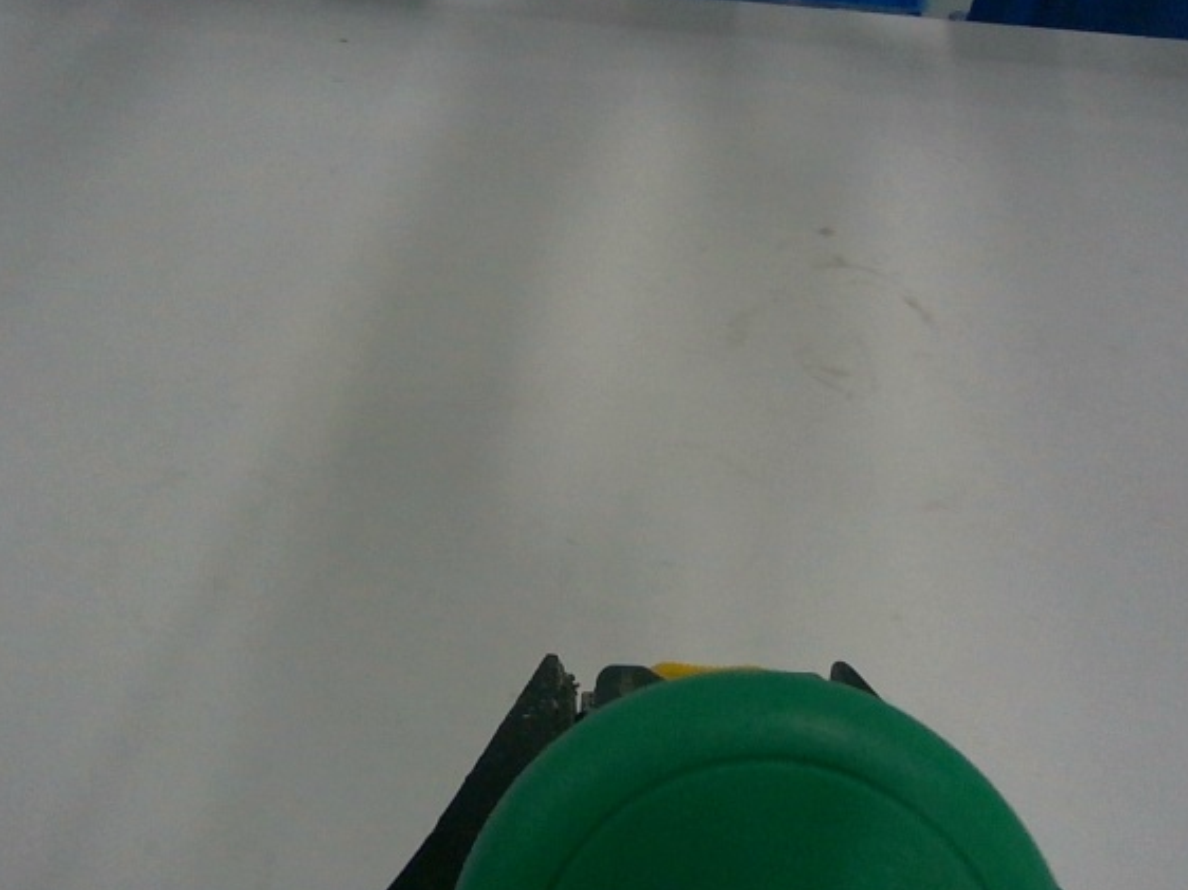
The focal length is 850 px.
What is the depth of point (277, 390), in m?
0.303
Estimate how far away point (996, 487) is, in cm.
28.9
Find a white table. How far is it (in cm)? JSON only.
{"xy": [455, 351], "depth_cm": 31.5}
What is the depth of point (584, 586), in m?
0.262
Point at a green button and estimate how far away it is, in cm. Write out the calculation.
Position in the image: (759, 838)
Endpoints: (483, 828), (1026, 828)
Size in pixels = 1026 - 483 = 543 px
Real size: about 4.1 cm
Depth = focal length * real size / size in pixels = 850 * 4.1 / 543 = 6.4 cm
